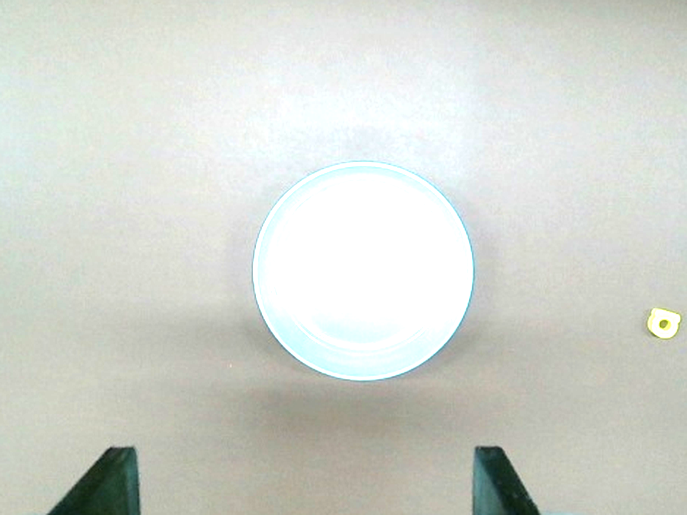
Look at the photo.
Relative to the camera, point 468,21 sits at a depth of 20.5in.
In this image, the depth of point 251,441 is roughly 21.9in.
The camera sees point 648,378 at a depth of 21.2in.
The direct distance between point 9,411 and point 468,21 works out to 23.0in.
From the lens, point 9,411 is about 22.1in away.
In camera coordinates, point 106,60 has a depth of 21.1in.
